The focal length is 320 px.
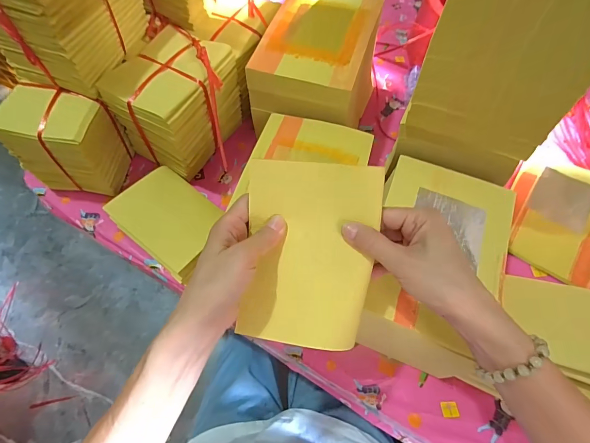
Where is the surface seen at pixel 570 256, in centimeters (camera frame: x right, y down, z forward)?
(43.6, 5.6, 51.3)

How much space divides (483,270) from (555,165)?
0.376 meters

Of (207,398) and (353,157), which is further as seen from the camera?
(207,398)

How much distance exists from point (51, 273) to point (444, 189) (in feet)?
4.596

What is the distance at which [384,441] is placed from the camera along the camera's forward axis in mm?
530

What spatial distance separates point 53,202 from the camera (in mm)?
538

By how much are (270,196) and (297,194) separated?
2.5 centimetres

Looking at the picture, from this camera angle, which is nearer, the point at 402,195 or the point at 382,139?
the point at 402,195

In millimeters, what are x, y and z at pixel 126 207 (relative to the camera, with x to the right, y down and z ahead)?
(-260, -22, 499)

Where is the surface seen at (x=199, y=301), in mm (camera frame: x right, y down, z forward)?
(-72, 60, 242)

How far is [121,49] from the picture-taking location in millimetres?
471

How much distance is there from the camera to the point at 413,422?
0.411 metres

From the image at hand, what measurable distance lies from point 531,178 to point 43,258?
61.77 inches

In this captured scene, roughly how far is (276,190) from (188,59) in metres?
0.307

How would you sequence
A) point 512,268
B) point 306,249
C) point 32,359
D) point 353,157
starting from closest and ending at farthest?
1. point 306,249
2. point 353,157
3. point 512,268
4. point 32,359

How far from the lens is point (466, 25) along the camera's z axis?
1.078 ft

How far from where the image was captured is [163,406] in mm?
256

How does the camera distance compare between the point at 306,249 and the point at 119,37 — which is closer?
the point at 306,249

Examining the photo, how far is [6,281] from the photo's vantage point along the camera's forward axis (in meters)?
1.225

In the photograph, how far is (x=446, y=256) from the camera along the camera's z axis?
0.838 feet

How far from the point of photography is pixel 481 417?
1.345ft

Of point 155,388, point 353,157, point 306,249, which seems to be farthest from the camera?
point 353,157

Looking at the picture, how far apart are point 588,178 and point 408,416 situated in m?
0.509
